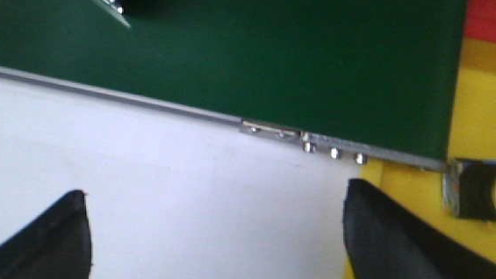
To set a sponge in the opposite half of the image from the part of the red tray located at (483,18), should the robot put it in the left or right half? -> left
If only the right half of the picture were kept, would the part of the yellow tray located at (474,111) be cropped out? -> no
